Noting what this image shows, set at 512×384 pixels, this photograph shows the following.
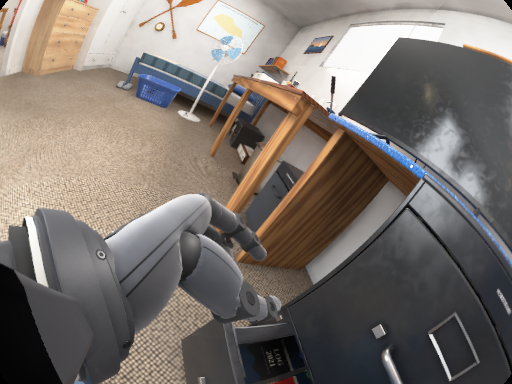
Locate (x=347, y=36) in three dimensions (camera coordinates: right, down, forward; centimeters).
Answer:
(107.9, -183.4, 150.9)

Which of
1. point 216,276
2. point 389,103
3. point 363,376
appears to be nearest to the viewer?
point 216,276

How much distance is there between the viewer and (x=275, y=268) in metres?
0.970

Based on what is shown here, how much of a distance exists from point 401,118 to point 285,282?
3.034 feet

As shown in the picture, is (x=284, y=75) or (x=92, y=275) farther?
(x=284, y=75)

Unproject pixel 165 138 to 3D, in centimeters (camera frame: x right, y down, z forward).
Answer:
(-75.7, -44.7, 141.5)

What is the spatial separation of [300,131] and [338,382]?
5.712 feet

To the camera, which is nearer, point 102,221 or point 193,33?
point 102,221

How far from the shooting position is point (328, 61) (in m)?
1.720

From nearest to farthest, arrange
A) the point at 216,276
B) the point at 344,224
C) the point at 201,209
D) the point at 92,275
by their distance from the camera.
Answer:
the point at 92,275
the point at 216,276
the point at 201,209
the point at 344,224

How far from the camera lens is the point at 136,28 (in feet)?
6.559

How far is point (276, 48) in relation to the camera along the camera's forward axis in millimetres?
2897

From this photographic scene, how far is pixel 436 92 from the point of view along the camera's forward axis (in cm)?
37.6

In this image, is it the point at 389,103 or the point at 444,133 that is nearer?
the point at 444,133

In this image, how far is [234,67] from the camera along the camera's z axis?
2.994 metres

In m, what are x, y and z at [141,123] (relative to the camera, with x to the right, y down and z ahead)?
(-1.003, -0.600, 1.372)

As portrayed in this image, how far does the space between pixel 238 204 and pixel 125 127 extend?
1.155 m

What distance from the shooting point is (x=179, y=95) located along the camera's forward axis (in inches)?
117.24

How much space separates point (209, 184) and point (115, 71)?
319.7cm

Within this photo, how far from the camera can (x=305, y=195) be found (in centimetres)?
69.2

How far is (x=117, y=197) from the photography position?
71.1cm

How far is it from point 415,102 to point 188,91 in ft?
8.492

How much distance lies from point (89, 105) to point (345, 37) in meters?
2.796
